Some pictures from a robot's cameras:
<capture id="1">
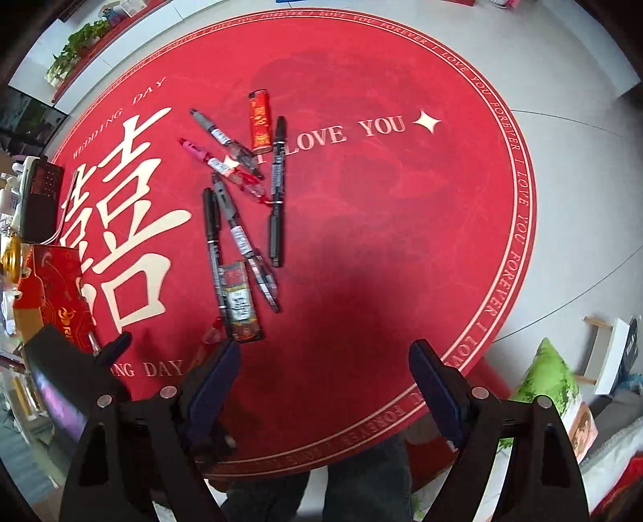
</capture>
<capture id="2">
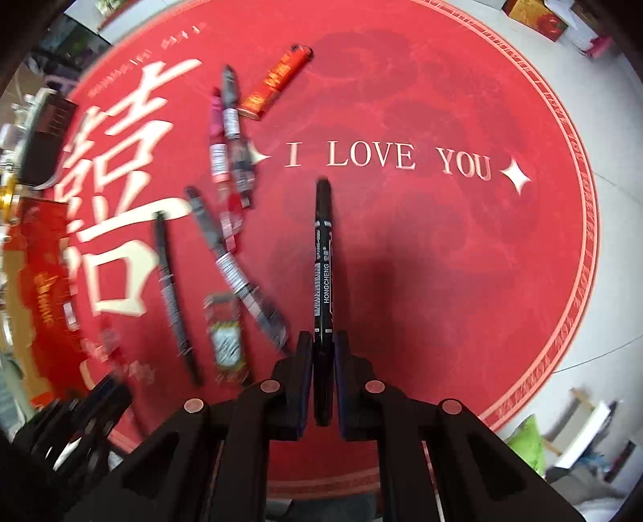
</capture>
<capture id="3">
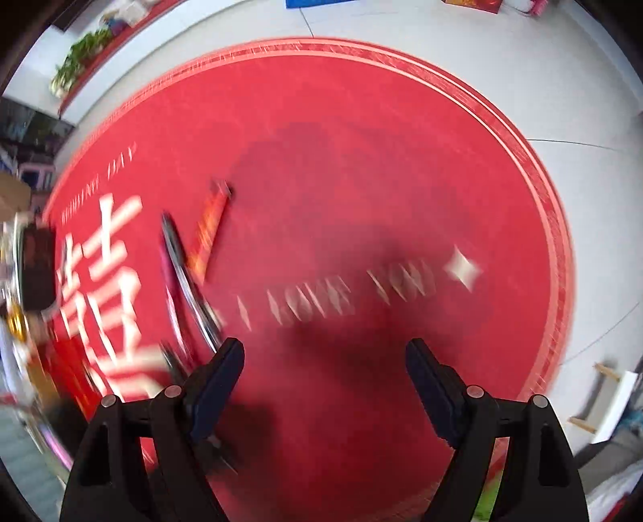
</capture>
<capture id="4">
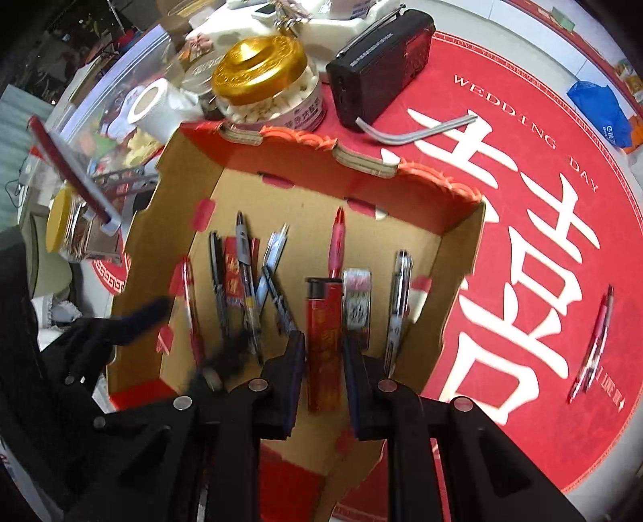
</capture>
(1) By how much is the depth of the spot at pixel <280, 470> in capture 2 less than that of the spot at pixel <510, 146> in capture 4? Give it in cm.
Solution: 3.5 centimetres
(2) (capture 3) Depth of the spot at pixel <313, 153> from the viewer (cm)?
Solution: About 17.2 centimetres
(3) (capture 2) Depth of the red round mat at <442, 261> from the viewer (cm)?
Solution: About 13.2 centimetres
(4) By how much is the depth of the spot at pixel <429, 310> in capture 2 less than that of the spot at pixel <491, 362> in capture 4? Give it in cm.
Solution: 4.9 centimetres
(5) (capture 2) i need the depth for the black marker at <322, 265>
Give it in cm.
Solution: About 11.8 centimetres
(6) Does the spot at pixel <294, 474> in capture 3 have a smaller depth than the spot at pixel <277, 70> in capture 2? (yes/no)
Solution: No
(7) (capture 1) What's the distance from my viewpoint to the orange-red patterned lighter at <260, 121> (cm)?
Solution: About 19.6 centimetres
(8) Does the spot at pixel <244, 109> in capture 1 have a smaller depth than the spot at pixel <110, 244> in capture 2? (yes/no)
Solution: No
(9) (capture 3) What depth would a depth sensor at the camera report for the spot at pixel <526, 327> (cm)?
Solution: About 14.4 centimetres
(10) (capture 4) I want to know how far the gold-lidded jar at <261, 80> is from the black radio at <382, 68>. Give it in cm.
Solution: About 10.2 centimetres
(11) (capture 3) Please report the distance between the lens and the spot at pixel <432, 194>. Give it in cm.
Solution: About 15.8 centimetres
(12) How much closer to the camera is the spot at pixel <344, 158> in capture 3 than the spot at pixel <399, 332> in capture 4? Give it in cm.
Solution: 2.8 centimetres
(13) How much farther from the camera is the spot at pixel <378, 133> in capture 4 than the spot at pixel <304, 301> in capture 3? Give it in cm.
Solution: 2.8 centimetres
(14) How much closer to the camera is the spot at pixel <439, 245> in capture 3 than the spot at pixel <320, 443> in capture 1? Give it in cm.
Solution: 4.1 centimetres
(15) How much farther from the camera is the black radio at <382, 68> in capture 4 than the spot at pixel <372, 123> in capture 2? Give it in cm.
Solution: 2.2 centimetres
